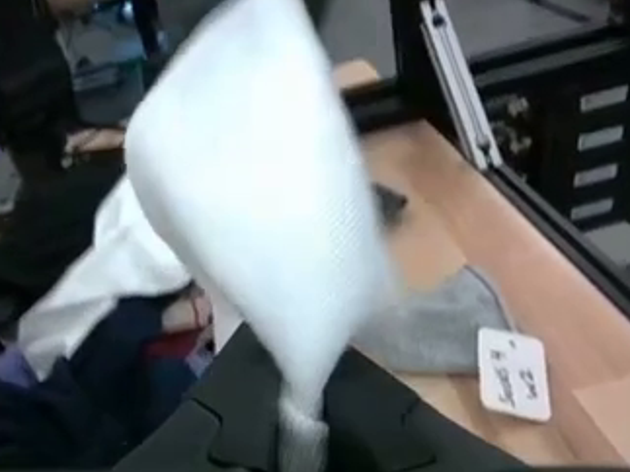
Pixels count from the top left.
As the crow flies, the white cloth at pixel (307, 404) to the paper tag at pixel (513, 369) is 28 cm.
The vector from pixel (625, 426) to pixel (416, 233) has a length of 19 cm.
The distance between the lens and the paper tag at pixel (513, 369) is 34 cm.
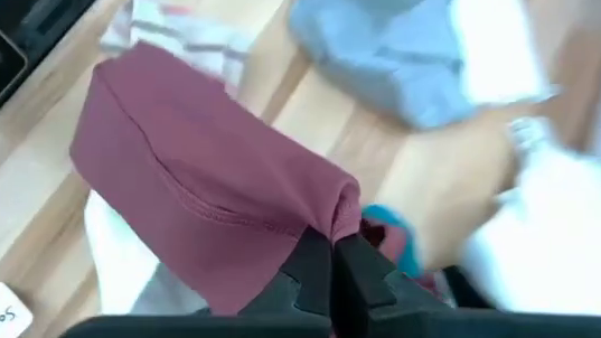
As the crow flies, pixel (234, 53) to pixel (82, 287) is 17 cm.
The vector from pixel (2, 277) to pixel (463, 153) has a length of 32 cm.
The distance between the lens and pixel (403, 100) is 26 cm.
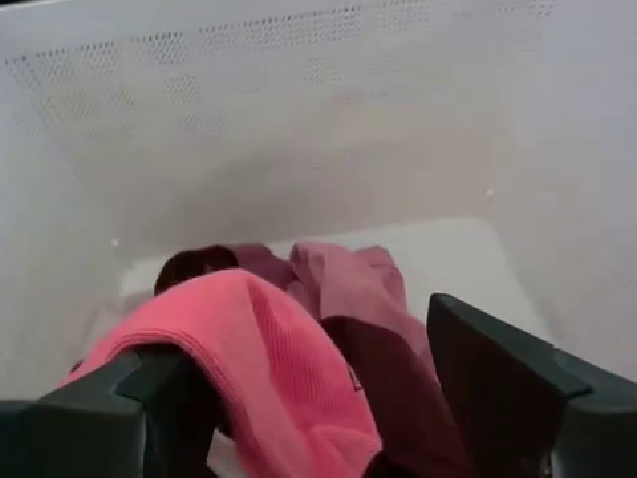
As the crow flies, pixel (113, 426) to pixel (33, 267) is 25 cm.
The vector from pixel (232, 321) to pixel (64, 191) has a length of 24 cm.
The distance between the lens and pixel (33, 267) is 25 cm.
